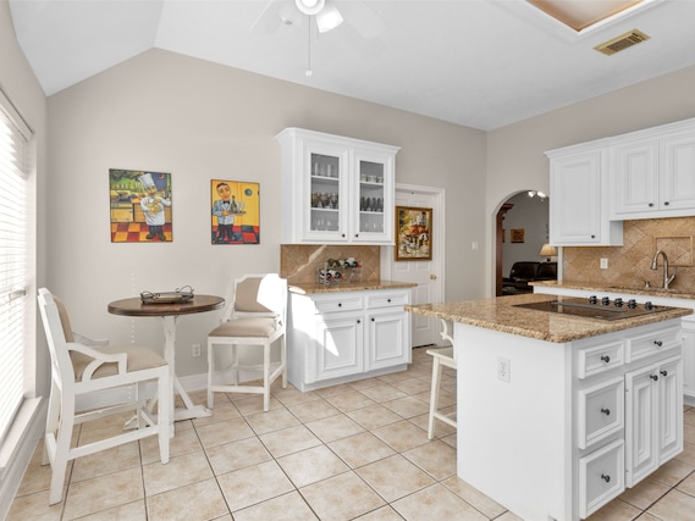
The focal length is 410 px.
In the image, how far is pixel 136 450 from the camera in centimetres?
261

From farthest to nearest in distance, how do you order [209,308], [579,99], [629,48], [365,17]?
[579,99]
[629,48]
[209,308]
[365,17]

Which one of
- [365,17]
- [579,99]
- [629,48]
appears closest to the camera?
[365,17]

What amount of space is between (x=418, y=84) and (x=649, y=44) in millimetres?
1964

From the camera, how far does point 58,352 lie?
83.6 inches

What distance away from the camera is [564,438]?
1.71m

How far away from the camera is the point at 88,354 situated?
2.22 meters

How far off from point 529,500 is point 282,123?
12.0ft

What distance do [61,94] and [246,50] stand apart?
1472 mm

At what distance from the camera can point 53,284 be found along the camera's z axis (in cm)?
319

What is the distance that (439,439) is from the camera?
2715mm

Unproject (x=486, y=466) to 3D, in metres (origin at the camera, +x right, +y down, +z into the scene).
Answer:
(0.72, 1.07, 2.08)

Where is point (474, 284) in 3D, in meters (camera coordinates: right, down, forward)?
(1.76, 0.34, 5.58)

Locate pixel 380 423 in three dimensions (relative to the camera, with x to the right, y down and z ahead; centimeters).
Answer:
(24, 121, 298)

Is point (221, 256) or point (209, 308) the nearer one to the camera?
point (209, 308)

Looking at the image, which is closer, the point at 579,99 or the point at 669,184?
the point at 669,184

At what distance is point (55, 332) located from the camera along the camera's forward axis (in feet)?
6.93

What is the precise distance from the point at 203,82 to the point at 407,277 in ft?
10.0

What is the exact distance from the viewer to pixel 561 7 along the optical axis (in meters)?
2.86

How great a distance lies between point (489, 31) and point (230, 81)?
2.31 metres

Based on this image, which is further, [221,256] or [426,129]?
[426,129]

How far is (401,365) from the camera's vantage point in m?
4.22

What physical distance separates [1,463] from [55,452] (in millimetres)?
214
